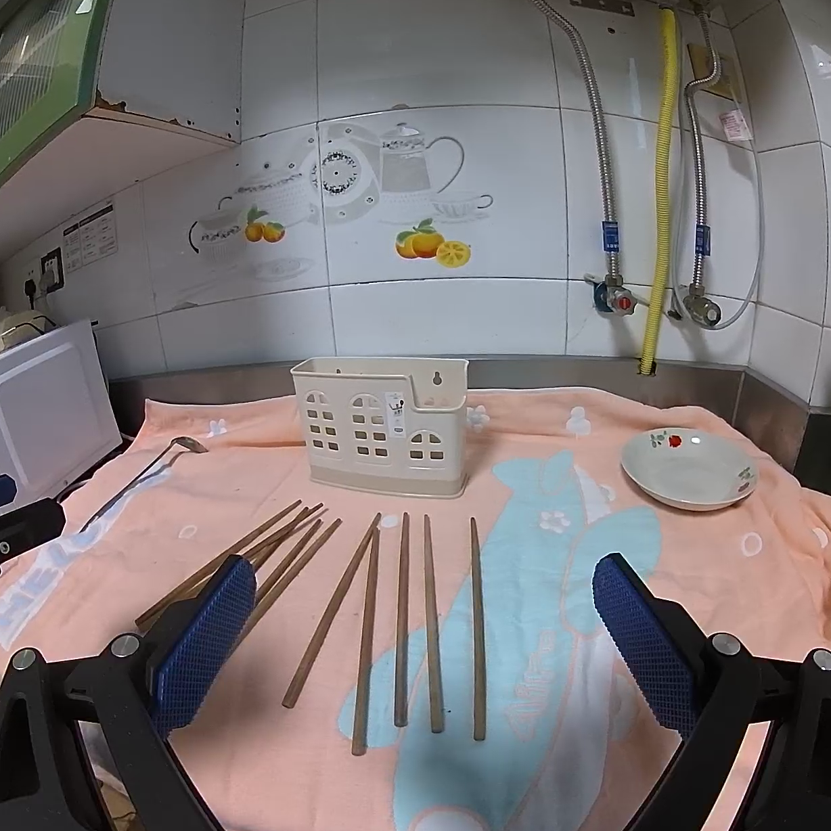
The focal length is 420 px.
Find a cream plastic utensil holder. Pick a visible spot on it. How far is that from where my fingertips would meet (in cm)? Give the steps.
Where the fingertips would meet: at (423, 556), depth ≈ 12.9 cm
Cream plastic utensil holder: at (382, 425), depth ≈ 44.1 cm
Ahead = object depth − fingertip depth = 44.1 − 12.9 = 31.2 cm
Right of the fingertips ≈ -4.2 cm
Down from the fingertips ≈ -5.4 cm
Straight-line distance = √(ahead² + right² + down²) = √(31.2² + (-4.2)² + (-5.4)²) = 31.9 cm
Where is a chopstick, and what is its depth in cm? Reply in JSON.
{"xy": [310, 654], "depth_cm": 27.6}
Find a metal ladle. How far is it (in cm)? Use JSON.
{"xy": [190, 443], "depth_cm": 56.2}
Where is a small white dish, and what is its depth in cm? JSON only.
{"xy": [698, 471], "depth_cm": 44.7}
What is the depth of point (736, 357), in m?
0.511
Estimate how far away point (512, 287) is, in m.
0.525
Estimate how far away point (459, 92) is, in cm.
40.6
